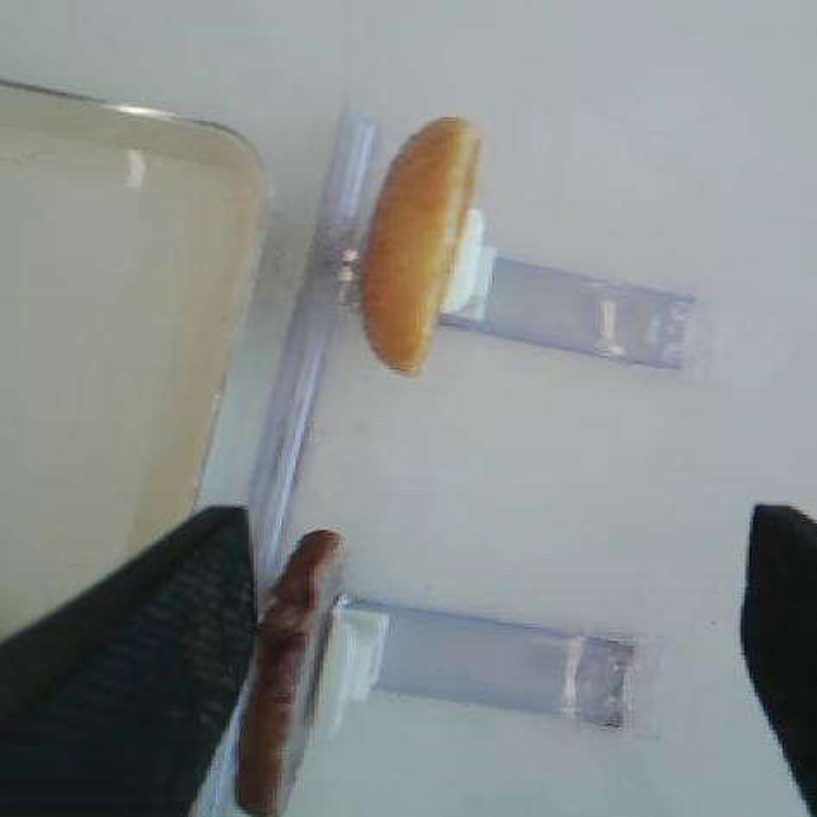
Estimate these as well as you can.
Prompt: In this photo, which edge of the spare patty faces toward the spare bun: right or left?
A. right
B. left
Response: A

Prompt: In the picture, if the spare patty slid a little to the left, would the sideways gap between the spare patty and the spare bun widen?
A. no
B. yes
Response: B

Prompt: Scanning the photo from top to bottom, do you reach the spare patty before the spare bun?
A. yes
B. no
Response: B

